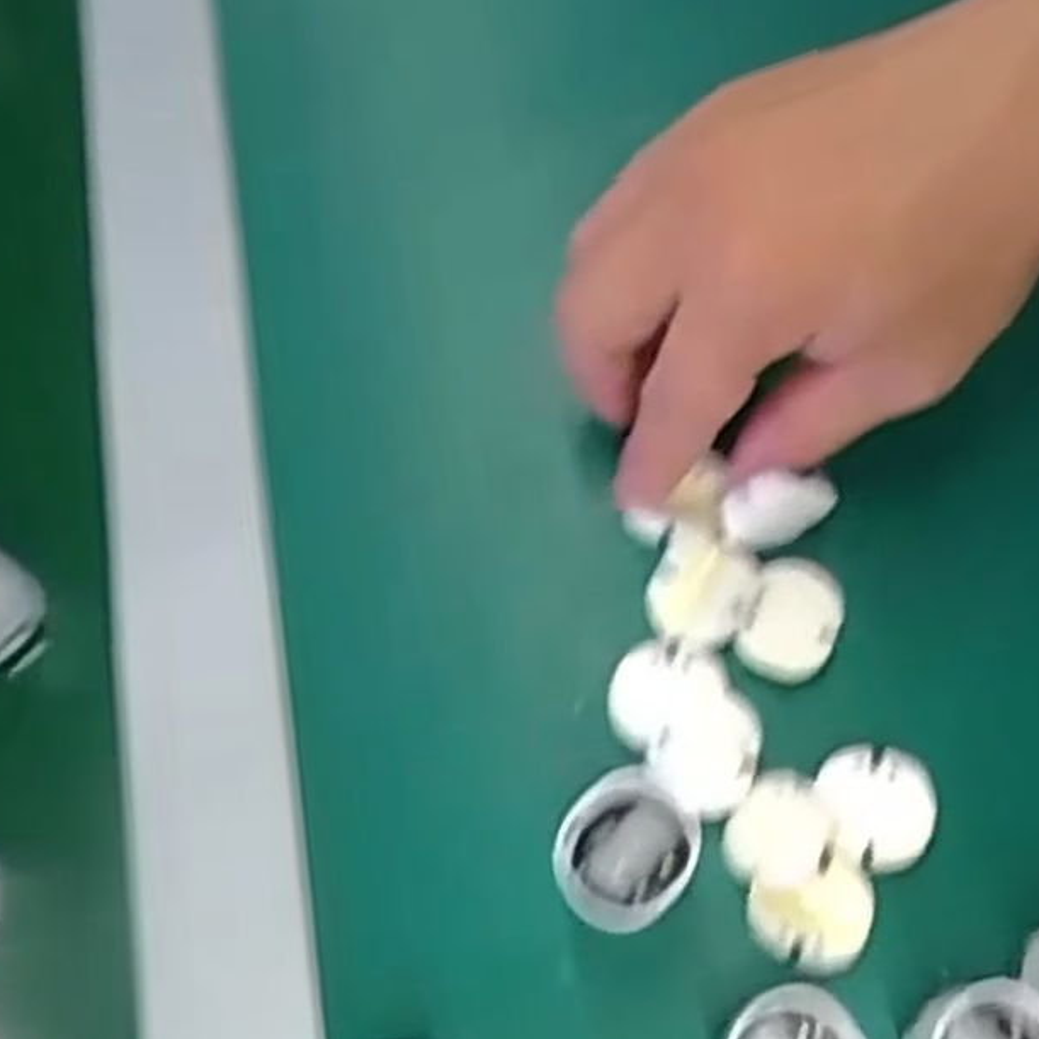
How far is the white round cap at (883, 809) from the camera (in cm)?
31.4
